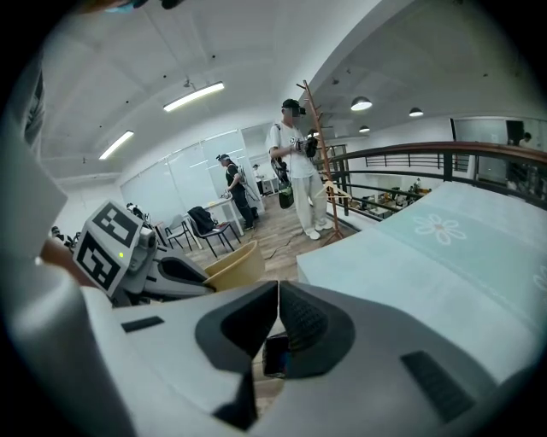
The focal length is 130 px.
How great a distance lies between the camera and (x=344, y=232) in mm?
1583

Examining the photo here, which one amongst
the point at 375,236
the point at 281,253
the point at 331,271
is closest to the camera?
the point at 331,271

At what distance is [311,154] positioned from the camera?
1237 millimetres

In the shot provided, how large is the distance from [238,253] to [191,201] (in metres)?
3.51

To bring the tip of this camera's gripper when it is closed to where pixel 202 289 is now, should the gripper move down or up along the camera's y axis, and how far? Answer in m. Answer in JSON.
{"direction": "down", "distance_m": 0.050}

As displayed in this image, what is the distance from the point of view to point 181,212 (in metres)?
2.97

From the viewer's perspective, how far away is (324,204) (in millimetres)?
1614

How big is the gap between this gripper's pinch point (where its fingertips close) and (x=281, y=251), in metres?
1.55

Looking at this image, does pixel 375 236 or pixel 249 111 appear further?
pixel 249 111

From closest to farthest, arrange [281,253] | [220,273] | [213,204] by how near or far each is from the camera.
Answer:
[220,273] < [281,253] < [213,204]

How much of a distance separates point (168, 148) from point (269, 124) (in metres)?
2.74

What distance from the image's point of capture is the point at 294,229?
2.10 meters

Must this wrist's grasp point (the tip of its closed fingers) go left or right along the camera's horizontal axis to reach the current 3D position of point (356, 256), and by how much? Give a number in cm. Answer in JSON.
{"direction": "right", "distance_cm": 17.3}

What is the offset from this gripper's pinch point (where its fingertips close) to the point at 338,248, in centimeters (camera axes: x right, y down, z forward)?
(15.1, 2.3, 18.0)

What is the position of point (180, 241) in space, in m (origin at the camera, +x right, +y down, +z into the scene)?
(-2.404, 0.600, 2.709)

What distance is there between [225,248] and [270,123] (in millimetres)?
3186

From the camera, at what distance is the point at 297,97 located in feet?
5.70

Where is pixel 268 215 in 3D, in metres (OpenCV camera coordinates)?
(-0.234, -0.032, 3.110)

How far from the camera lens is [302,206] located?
155.4 centimetres

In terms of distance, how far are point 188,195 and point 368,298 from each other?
378.8cm

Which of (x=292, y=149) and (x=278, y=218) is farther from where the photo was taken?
(x=278, y=218)

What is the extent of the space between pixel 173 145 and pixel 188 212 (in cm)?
246.5

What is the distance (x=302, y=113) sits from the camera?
1188mm

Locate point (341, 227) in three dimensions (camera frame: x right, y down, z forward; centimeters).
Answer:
(88.6, 15.0, 171.1)

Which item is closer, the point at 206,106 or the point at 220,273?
the point at 220,273

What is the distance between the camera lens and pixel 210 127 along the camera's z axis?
2632 millimetres

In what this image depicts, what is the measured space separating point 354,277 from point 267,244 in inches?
66.90
